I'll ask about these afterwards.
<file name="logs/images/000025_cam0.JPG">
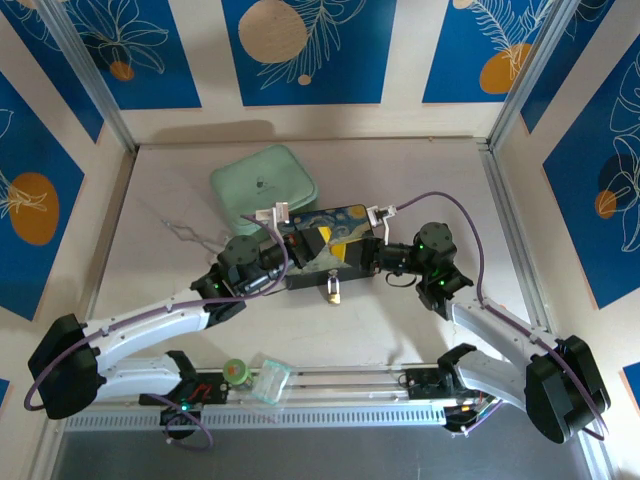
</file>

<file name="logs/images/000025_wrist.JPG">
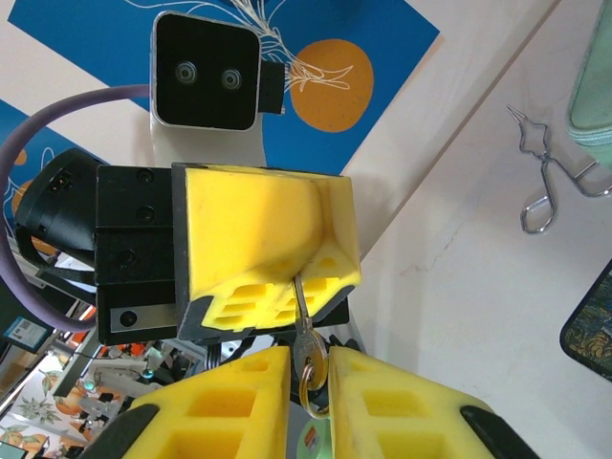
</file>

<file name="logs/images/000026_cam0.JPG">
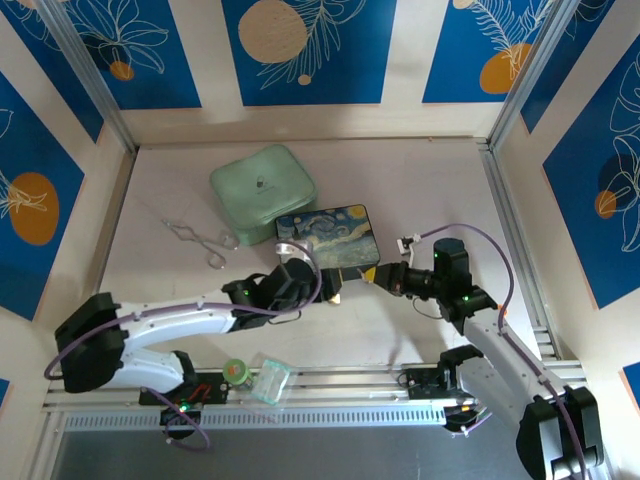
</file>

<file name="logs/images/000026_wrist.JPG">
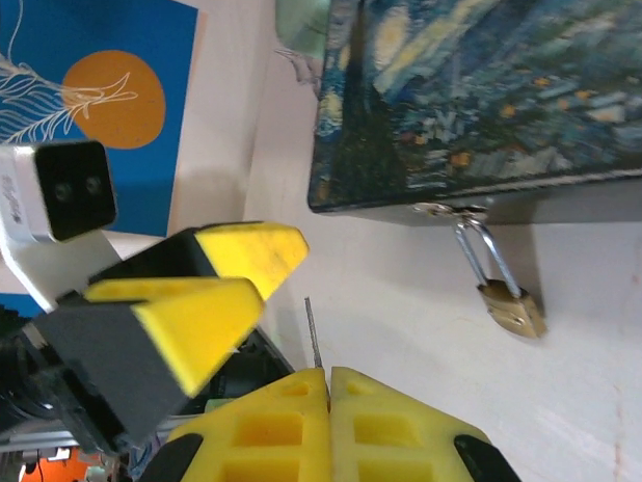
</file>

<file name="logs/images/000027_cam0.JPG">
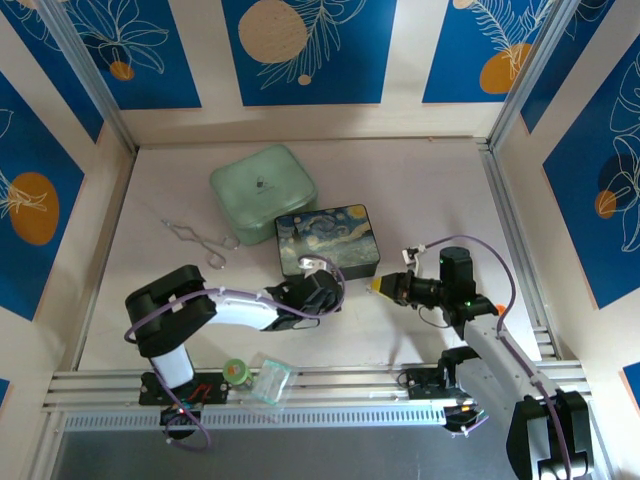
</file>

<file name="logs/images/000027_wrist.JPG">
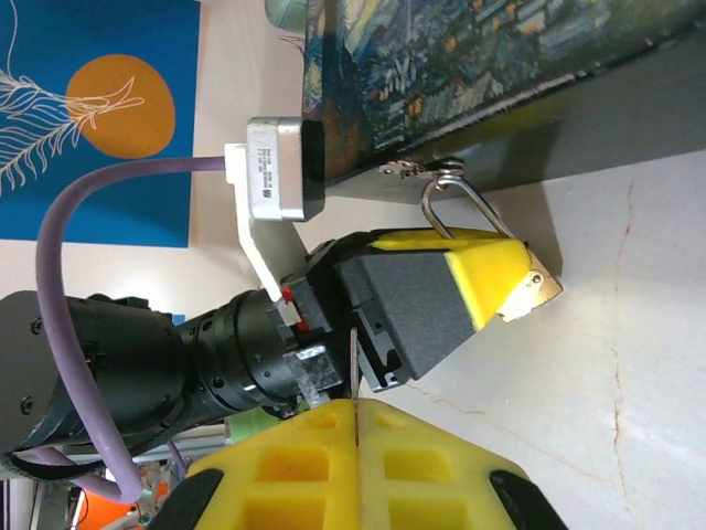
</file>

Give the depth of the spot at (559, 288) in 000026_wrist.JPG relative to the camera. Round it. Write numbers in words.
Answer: Twenty centimetres
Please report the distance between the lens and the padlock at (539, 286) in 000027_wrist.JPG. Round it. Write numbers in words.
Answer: Nineteen centimetres
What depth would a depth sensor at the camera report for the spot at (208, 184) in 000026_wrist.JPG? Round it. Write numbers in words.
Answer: Seventy-eight centimetres
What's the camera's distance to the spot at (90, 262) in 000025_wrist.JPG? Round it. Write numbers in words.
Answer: Twenty-one centimetres
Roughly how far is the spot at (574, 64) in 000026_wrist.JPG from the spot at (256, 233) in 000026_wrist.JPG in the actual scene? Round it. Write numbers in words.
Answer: Fifteen centimetres
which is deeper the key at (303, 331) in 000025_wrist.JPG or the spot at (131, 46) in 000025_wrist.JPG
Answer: The spot at (131, 46) in 000025_wrist.JPG
